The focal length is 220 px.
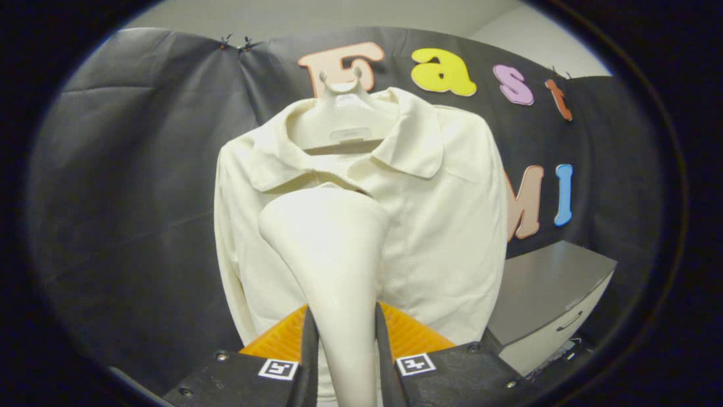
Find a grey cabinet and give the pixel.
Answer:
(547, 297)

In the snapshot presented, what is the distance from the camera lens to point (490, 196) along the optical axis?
9.41 inches

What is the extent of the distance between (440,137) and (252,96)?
0.62 metres

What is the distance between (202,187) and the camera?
0.39m

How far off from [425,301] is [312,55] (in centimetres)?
80.9

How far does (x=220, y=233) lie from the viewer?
0.825 ft

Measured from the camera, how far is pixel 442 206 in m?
0.24

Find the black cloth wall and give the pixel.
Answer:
(138, 198)

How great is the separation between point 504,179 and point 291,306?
35.3 centimetres

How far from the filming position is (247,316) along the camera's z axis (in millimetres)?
256

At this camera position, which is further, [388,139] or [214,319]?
[214,319]

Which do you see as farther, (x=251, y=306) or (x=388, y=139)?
(x=251, y=306)

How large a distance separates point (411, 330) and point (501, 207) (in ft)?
0.76

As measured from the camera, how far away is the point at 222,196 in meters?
0.25

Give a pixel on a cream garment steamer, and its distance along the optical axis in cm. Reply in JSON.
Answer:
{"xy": [332, 258], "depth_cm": 12.5}

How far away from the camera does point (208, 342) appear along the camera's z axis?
30.6cm

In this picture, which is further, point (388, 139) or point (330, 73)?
point (330, 73)

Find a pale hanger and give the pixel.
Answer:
[345, 116]

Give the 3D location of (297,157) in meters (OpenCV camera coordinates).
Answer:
(-0.068, -0.057, 0.220)

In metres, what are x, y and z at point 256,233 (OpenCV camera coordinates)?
(-0.128, 0.042, 0.240)

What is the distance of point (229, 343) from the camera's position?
34.1cm

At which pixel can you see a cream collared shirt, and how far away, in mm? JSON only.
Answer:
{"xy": [448, 231], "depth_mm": 237}
